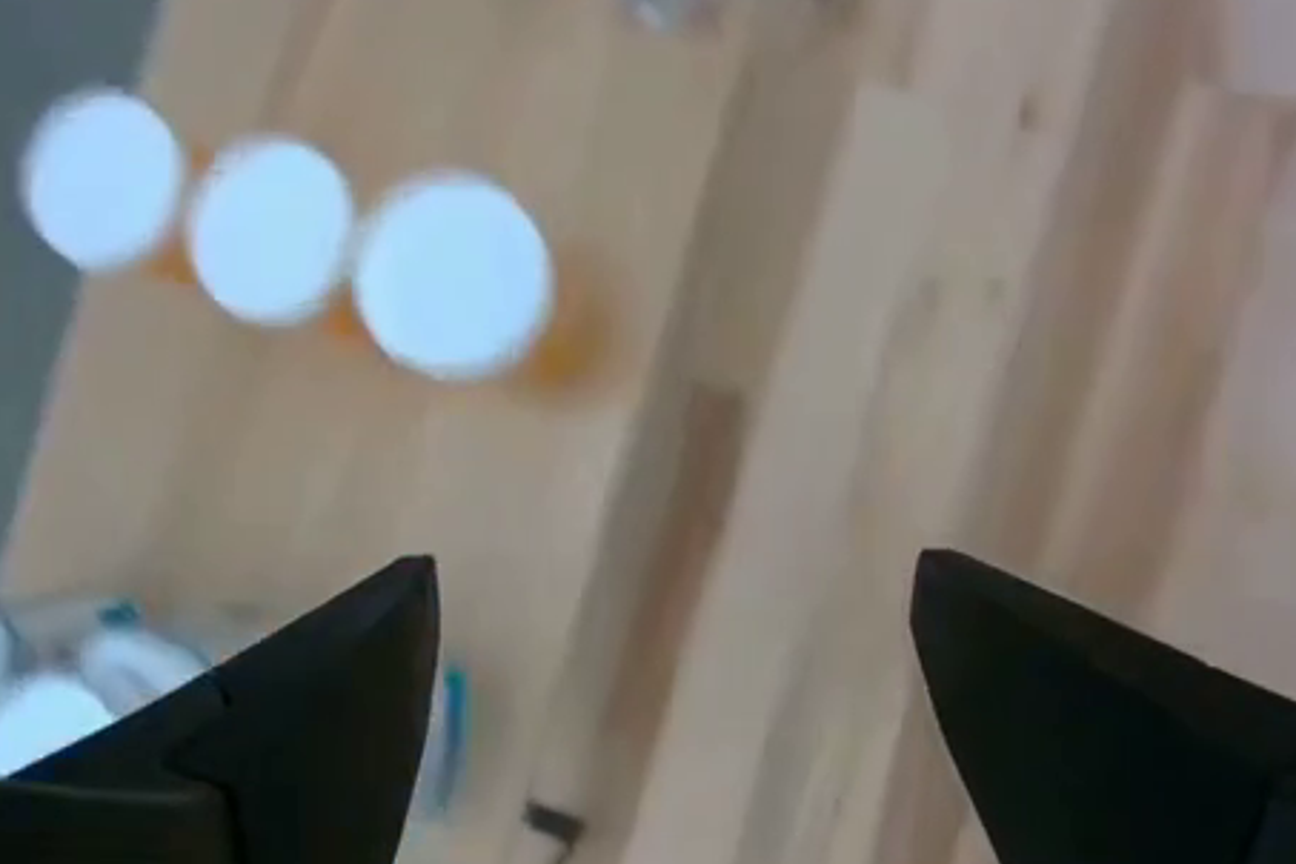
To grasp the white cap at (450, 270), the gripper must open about 0.046 metres.
